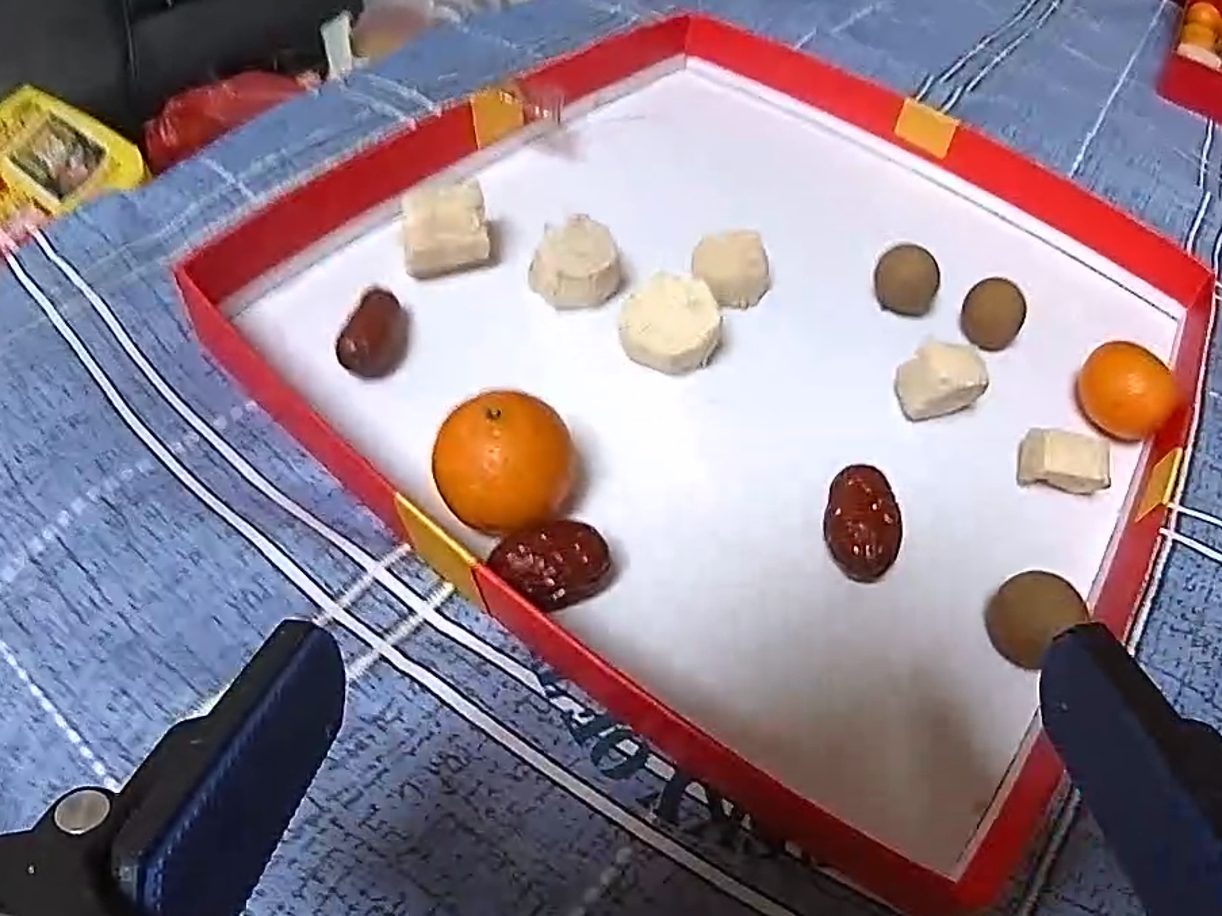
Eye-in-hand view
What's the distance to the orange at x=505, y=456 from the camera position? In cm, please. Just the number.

17.8

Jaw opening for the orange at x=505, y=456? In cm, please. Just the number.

3.2

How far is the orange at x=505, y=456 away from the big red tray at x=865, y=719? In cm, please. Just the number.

9.9

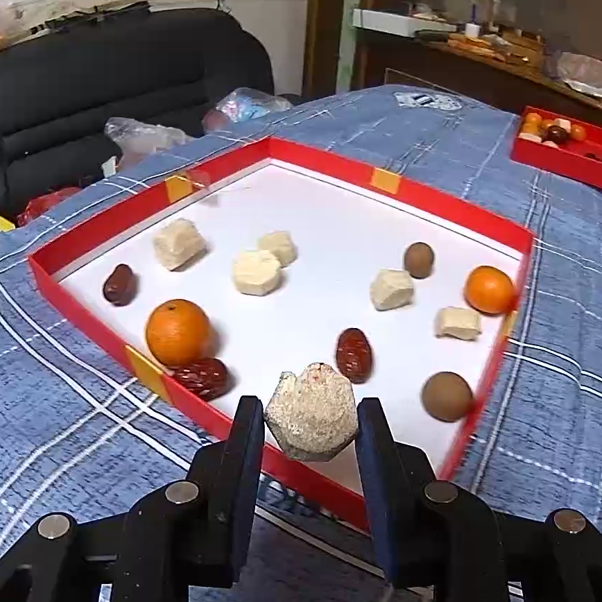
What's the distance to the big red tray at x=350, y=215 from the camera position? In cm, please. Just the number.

33.3

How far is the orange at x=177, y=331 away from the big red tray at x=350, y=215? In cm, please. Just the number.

19.0

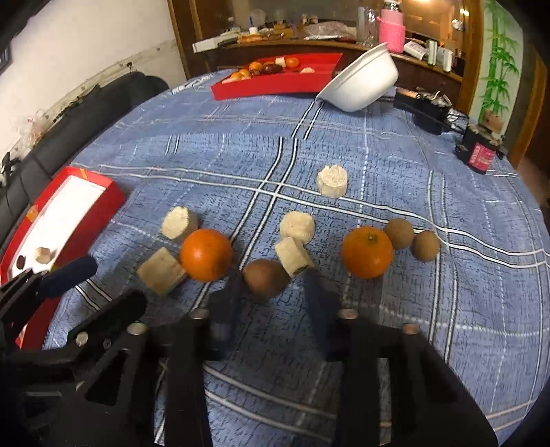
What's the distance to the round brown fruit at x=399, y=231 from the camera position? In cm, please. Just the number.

12.3

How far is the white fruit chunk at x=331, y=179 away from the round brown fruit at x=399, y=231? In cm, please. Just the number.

6.7

